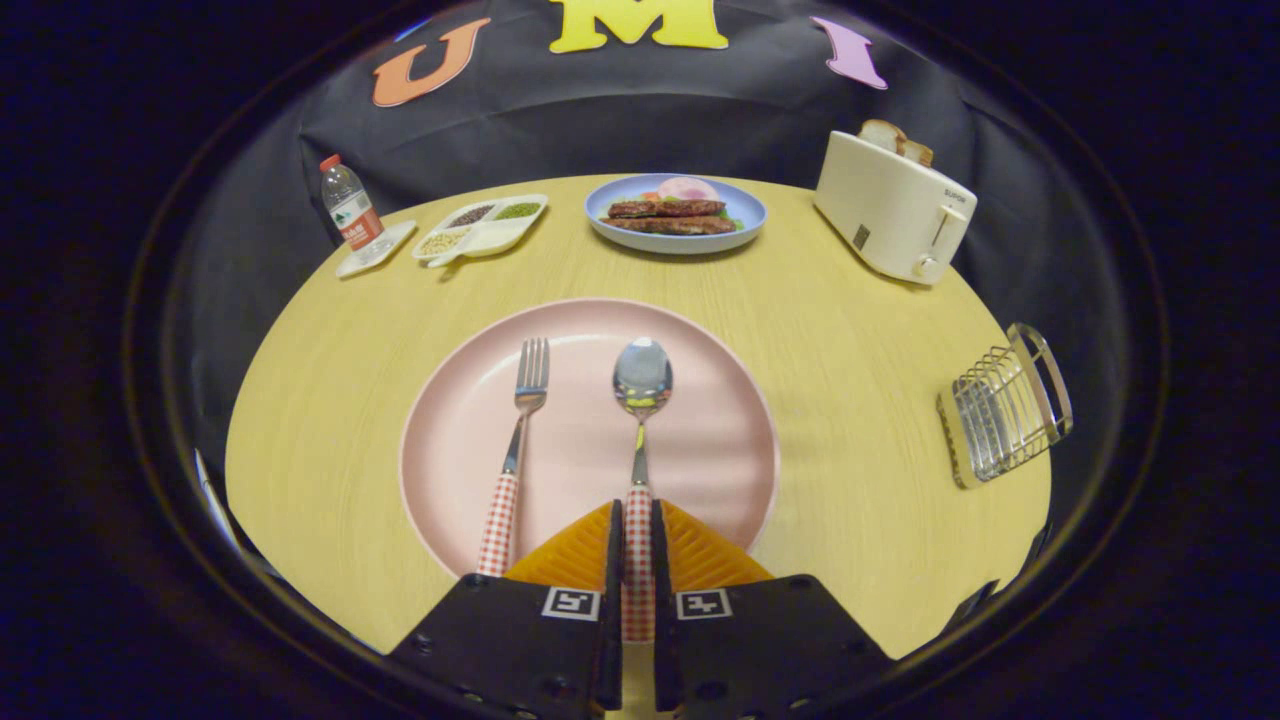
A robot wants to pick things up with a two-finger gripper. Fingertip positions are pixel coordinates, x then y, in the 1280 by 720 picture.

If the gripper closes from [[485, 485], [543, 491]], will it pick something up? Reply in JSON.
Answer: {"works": true}

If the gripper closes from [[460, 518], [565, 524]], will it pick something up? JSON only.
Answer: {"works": true}

